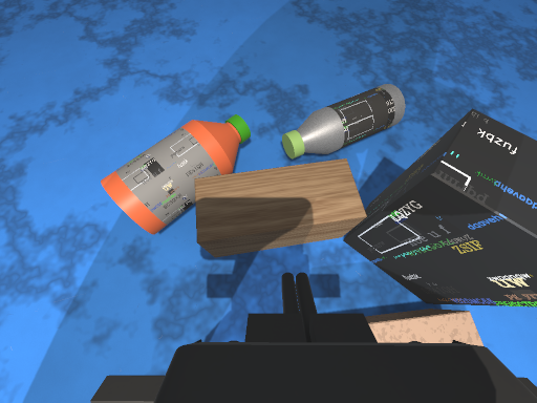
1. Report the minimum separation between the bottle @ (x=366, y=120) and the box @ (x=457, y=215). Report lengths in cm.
Around 6.9 cm.
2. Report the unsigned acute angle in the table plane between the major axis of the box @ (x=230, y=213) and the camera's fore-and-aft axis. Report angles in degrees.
Around 79°.
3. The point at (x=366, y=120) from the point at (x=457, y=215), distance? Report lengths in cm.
Around 16.6 cm.
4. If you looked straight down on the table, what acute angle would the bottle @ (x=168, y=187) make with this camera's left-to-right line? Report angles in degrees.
Around 44°.
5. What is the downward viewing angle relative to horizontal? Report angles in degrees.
Around 67°.
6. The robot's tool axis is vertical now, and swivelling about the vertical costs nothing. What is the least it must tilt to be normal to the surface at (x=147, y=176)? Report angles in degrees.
Around 14°.
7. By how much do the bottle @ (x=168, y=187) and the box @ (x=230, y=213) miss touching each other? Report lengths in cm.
Around 0.5 cm.
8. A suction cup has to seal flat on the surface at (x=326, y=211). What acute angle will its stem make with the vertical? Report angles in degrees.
Around 0°.
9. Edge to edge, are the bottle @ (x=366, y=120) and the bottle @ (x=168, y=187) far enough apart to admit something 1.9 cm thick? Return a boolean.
True
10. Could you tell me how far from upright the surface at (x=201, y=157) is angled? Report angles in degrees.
Around 51°.
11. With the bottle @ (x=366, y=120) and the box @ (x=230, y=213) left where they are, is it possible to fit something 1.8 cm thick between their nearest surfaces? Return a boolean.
True
